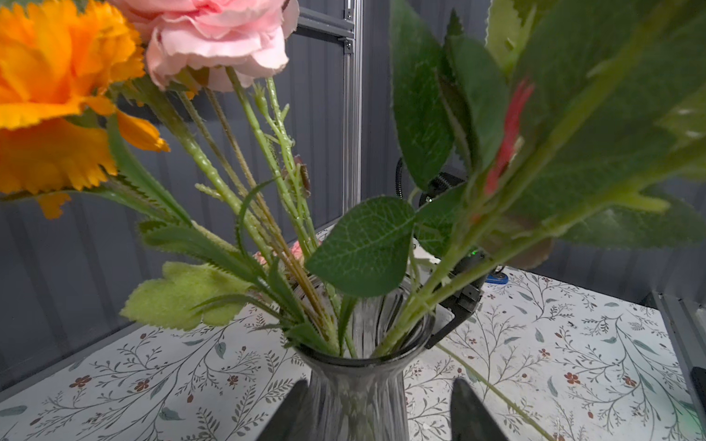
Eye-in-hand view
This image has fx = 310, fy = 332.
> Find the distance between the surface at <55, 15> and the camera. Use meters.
Around 0.088 meters.
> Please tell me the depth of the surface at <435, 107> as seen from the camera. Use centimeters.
Around 8.8 centimeters.
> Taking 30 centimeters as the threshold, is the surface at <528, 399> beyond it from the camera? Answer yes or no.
Yes.
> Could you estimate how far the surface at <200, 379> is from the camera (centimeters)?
Around 41.6 centimeters.
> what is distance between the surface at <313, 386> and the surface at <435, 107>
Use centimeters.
Around 19.1 centimeters.
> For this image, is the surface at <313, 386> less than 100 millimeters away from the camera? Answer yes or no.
No.
